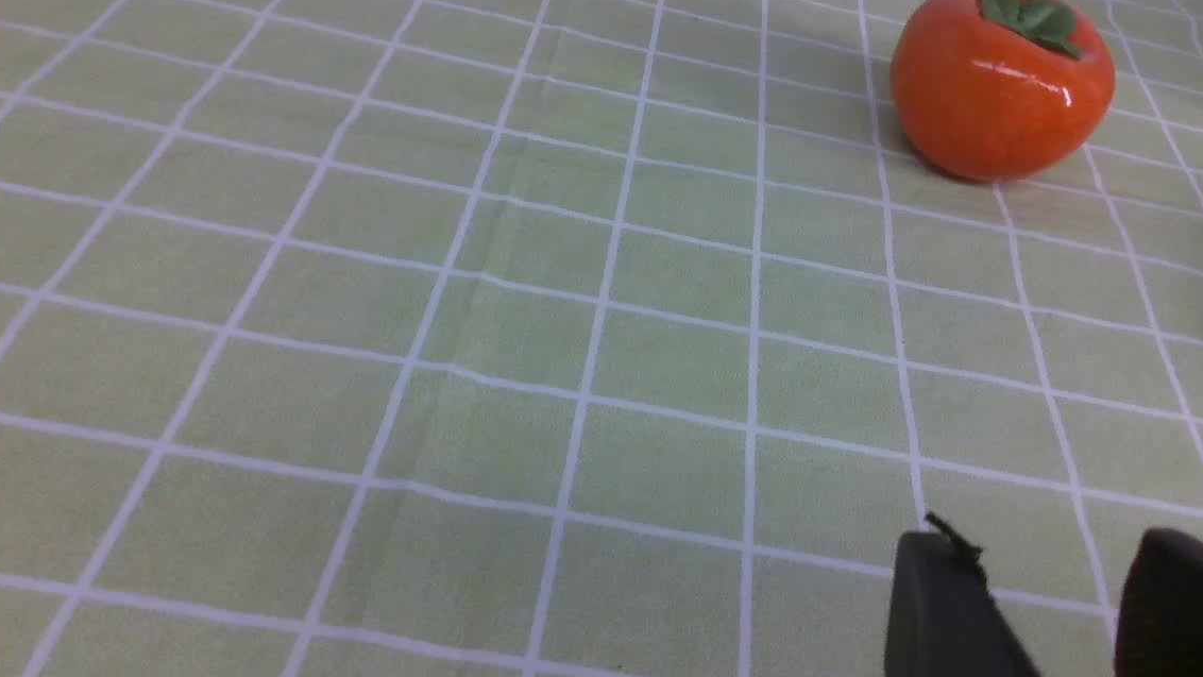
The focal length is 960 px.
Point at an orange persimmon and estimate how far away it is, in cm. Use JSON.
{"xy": [998, 79], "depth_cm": 32.4}
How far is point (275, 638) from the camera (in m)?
0.19
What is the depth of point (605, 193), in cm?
30.9
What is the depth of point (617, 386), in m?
0.25
